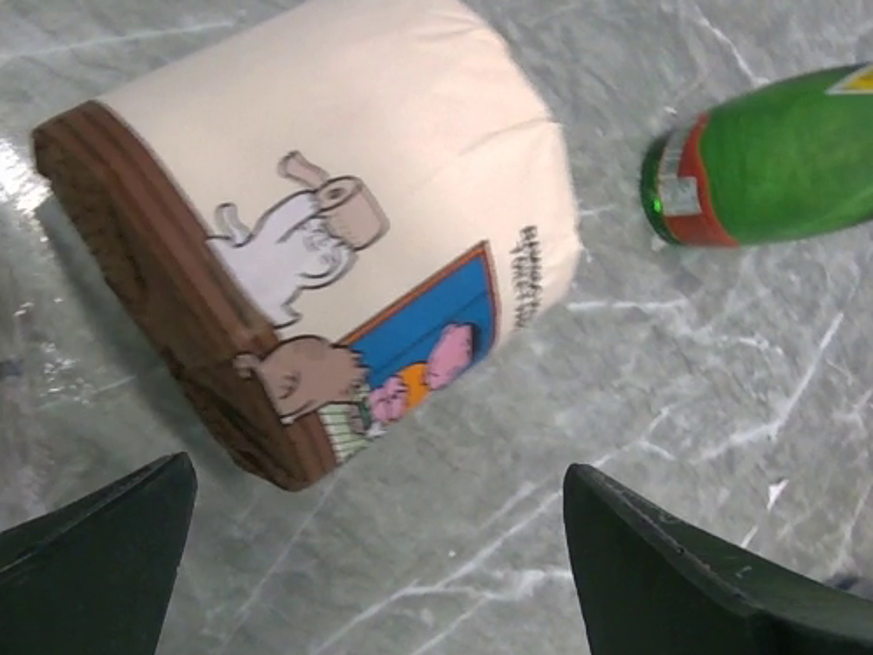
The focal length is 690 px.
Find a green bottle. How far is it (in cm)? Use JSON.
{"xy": [809, 156], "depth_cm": 26.7}
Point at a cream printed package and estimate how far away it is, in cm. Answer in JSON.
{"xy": [317, 235], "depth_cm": 15.1}
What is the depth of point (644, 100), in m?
0.34
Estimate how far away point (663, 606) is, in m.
0.09
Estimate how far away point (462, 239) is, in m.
0.17
